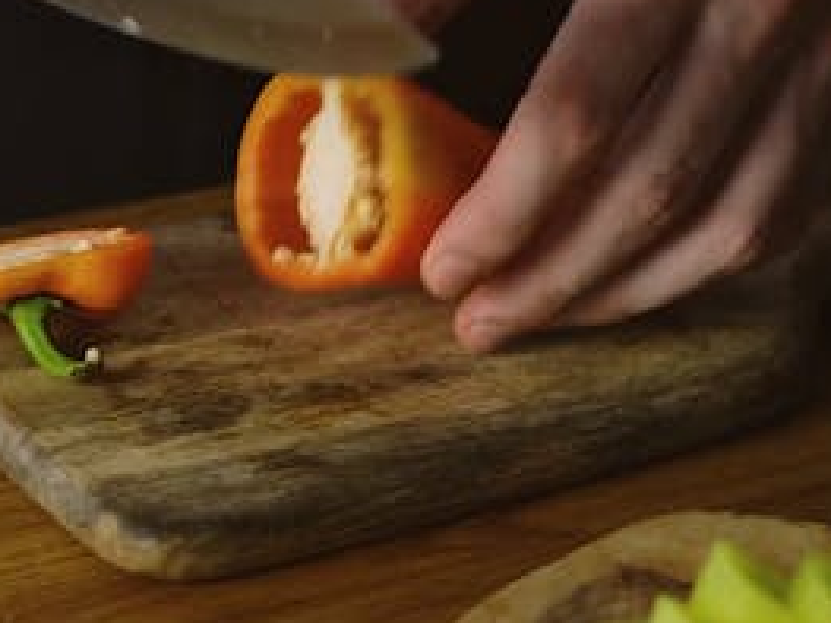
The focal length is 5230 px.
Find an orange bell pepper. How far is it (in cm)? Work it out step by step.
Position in the image: (349, 178)
Edge pixels: (238, 226), (481, 124)
Apparent span = sqrt((481 - 238)^2 + (226 - 124)^2) = 264 px
Physical span: about 6.4 cm
Depth = focal length * physical span / apparent span = 5230 * 6.4 / 264 = 126.8 cm
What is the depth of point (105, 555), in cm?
117.6
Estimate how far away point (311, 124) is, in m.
1.274
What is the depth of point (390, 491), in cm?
119.2
